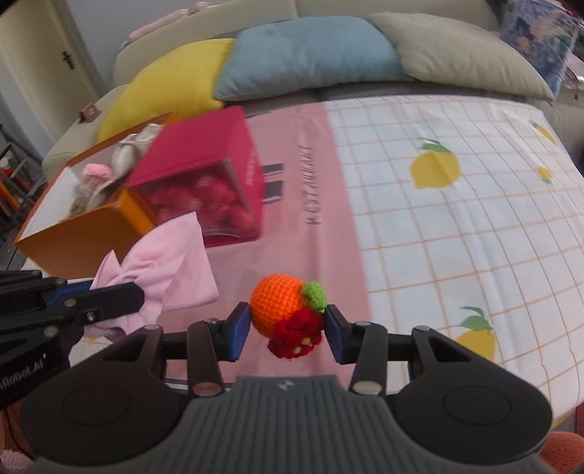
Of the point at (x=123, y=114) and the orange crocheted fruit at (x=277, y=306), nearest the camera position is the orange crocheted fruit at (x=277, y=306).
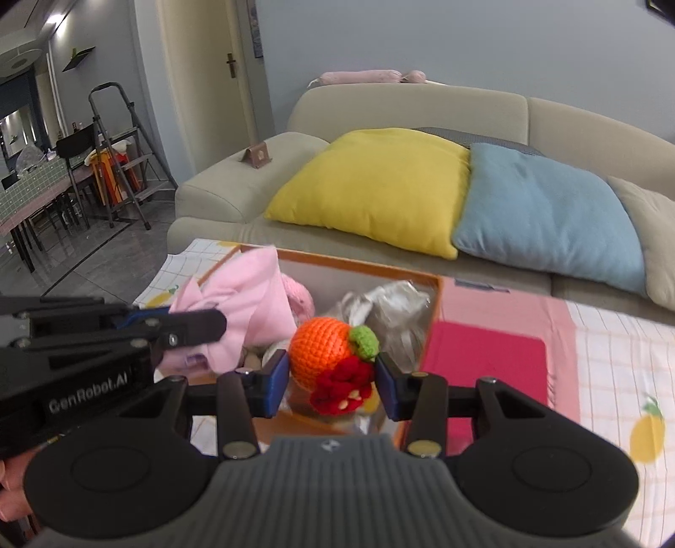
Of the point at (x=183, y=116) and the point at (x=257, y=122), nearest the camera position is the point at (x=183, y=116).
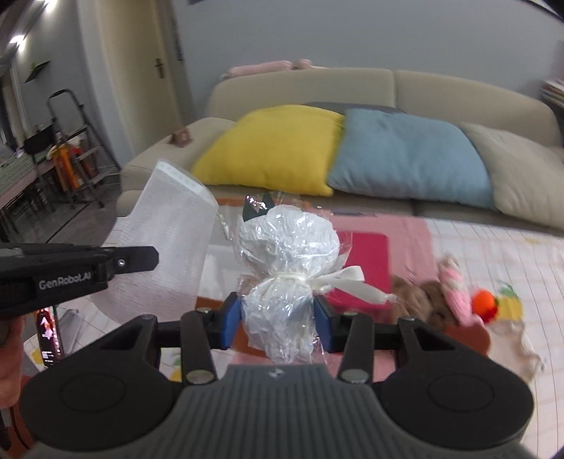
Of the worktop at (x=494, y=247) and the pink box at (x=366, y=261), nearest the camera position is the pink box.
